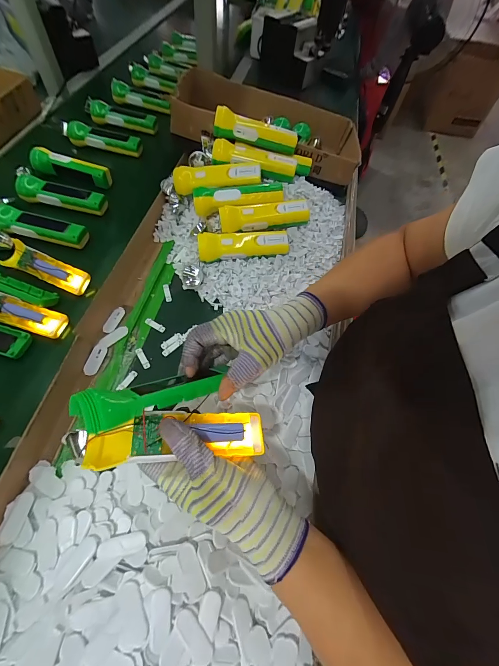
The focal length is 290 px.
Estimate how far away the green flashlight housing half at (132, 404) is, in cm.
27.7
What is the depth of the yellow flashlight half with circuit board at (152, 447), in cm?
27.4
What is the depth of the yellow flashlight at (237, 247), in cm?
53.3
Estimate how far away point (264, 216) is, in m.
0.515
